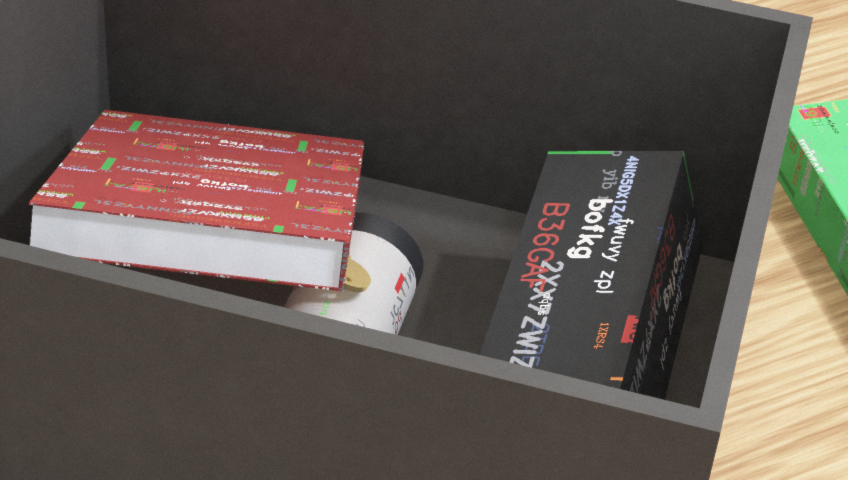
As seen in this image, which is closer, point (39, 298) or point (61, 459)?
point (39, 298)

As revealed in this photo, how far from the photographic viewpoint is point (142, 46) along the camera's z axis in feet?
3.674

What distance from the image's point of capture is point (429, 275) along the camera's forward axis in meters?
1.080

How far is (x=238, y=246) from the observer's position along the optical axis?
0.887 m

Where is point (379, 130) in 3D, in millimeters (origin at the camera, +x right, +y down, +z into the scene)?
(-25, -63, 1112)

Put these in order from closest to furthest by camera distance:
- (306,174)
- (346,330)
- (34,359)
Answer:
1. (346,330)
2. (34,359)
3. (306,174)

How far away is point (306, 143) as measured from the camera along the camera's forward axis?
106.6 centimetres

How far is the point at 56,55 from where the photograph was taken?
105.4 cm

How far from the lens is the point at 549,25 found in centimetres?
103.2

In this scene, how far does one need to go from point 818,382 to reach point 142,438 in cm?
37.5

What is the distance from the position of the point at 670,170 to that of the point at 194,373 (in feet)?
0.959

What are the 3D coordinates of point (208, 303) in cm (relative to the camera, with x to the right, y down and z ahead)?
(-9.1, 2.7, 81.7)

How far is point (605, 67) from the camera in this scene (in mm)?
1040

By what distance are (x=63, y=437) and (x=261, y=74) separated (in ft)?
0.951

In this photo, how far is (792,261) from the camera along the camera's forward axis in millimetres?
1112

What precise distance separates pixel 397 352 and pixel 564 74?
11.66 inches

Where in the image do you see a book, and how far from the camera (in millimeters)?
(204, 200), 922 millimeters

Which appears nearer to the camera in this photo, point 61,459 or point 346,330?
point 346,330
